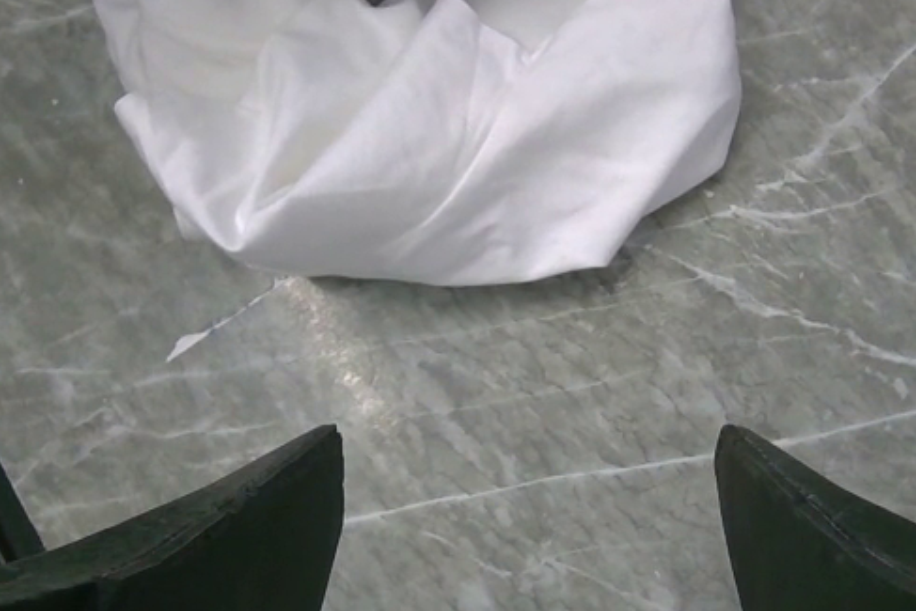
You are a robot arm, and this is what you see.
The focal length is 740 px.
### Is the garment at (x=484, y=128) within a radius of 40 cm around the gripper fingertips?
Yes

